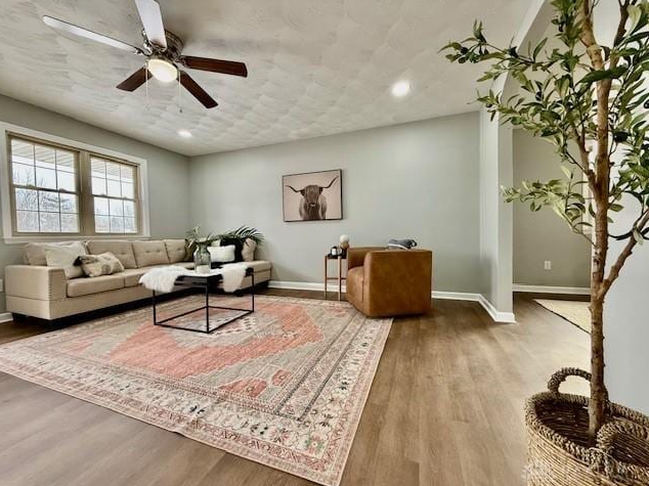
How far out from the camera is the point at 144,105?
10.4 feet

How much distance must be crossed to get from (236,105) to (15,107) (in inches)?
97.2

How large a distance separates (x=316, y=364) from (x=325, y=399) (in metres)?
0.39

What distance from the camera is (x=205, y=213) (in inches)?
202

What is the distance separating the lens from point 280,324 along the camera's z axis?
104 inches

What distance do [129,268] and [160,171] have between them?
75.0 inches

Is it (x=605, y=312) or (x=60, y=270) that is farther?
(x=60, y=270)

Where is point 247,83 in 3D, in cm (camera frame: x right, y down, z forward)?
(-81, -167, 276)

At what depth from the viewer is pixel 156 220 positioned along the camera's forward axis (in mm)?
4616

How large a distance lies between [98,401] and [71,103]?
3494mm

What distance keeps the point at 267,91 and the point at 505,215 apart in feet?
9.31

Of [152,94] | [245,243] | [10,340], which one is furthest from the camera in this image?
[245,243]

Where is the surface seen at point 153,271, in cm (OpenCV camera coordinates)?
(-172, 29, 264)

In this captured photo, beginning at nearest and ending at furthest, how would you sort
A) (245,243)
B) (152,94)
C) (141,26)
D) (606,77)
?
(606,77) → (141,26) → (152,94) → (245,243)

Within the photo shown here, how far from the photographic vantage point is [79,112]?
3.32 metres

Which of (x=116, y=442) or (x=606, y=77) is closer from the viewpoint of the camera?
(x=606, y=77)

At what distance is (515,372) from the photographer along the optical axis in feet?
5.68

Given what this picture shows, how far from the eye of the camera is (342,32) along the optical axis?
2.08 m

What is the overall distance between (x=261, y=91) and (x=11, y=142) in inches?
115

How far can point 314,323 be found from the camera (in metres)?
2.68

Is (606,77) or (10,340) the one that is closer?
(606,77)

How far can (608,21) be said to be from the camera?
3.65ft

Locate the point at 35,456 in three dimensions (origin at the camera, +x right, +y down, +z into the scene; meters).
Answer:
(-1.23, 0.91, 1.11)
